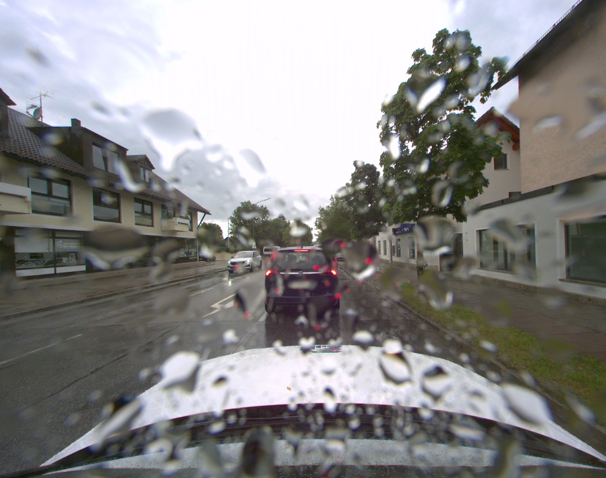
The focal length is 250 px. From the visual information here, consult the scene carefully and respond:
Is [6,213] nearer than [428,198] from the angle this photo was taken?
No

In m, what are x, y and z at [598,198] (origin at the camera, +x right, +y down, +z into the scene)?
(6.63, -0.89, 5.32)

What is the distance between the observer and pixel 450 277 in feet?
37.8

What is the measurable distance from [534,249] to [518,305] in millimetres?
2356

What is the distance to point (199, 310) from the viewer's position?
6720 millimetres

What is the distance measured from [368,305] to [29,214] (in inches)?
769

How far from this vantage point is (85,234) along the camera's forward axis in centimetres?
1661

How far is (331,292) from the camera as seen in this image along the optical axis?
550 centimetres

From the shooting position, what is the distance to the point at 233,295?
29.3ft

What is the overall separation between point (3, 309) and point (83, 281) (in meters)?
7.29

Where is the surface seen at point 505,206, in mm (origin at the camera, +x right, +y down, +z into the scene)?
(6943, -1091, 8313)

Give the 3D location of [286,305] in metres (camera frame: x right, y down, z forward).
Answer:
(-0.33, 1.43, 5.50)

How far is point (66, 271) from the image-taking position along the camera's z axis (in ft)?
50.4

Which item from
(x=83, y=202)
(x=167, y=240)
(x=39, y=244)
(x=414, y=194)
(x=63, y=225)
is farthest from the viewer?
(x=167, y=240)

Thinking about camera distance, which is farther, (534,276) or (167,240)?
(167,240)

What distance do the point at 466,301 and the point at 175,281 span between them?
46.7 ft

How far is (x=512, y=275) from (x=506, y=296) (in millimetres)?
1699

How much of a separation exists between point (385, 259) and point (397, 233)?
232 inches

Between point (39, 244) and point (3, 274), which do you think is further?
point (39, 244)

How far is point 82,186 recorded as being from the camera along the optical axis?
16.8 metres

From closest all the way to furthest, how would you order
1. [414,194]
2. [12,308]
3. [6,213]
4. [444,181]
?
[414,194] → [444,181] → [12,308] → [6,213]

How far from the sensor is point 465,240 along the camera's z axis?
35.5ft

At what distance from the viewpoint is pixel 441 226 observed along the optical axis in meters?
15.2
